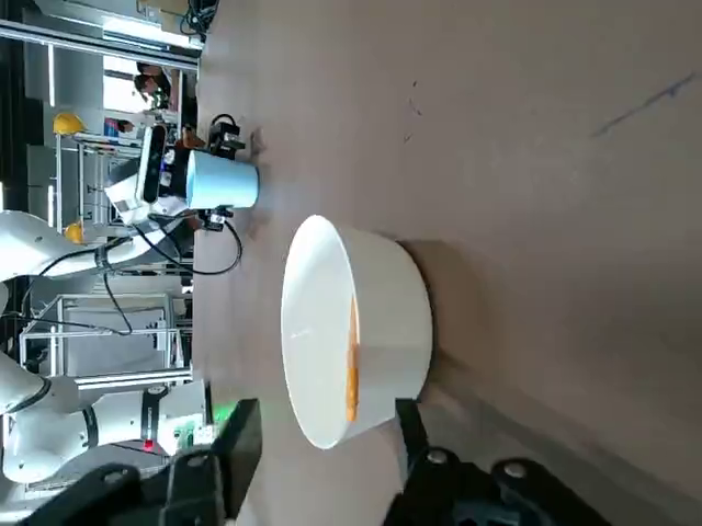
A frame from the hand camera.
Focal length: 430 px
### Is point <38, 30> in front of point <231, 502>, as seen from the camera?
nope

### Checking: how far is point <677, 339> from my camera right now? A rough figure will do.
11 centimeters

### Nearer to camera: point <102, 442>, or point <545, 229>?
point <545, 229>

